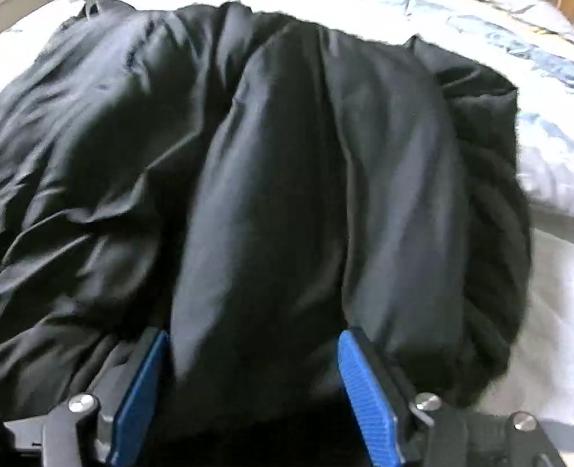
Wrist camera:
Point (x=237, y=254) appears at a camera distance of 11.1cm.
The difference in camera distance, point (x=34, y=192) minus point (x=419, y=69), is -4.8cm.
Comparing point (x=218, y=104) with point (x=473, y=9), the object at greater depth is point (x=473, y=9).
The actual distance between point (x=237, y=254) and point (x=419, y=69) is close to 14.8cm.
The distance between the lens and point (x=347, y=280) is 12.3cm.
